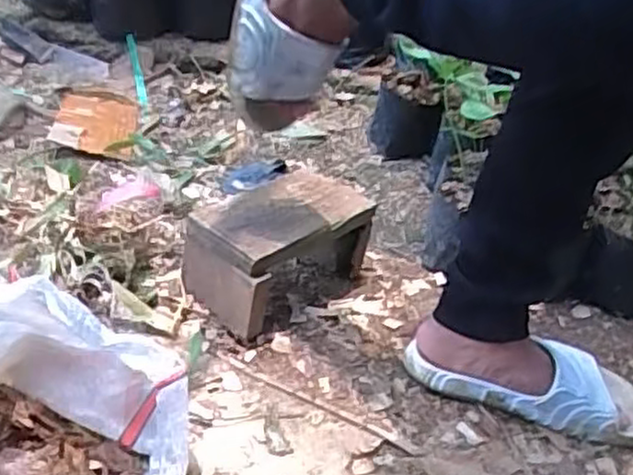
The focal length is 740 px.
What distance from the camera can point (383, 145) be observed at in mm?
1398

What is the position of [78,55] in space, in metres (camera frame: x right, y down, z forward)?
(-0.510, -0.390, 1.557)

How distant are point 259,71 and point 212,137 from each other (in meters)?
0.595

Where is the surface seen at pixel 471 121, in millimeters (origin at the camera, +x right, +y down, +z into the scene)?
(245, -183, 1185)

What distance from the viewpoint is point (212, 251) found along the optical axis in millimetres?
884

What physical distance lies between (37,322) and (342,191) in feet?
1.582

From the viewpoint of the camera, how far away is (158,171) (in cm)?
125.9

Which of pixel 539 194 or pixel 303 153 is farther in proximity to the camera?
pixel 303 153

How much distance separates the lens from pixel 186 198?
1.197 metres

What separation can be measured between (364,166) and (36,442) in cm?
82.5

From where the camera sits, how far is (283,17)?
0.773 m

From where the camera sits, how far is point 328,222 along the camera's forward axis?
93.0 centimetres

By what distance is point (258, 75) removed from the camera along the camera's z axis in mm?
785

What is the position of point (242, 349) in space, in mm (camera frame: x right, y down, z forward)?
(-90, 136, 891)

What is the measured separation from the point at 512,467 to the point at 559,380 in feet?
0.384

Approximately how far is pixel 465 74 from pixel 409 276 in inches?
13.69

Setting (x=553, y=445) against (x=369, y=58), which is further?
(x=369, y=58)

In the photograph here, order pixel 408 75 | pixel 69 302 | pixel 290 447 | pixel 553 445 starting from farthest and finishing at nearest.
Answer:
1. pixel 408 75
2. pixel 553 445
3. pixel 290 447
4. pixel 69 302

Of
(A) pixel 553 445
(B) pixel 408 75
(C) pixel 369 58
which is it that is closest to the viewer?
(A) pixel 553 445

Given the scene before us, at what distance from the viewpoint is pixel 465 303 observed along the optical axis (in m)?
0.858

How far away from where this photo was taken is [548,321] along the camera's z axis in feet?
3.452

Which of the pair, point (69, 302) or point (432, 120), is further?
point (432, 120)

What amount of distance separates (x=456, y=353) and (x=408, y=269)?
244mm
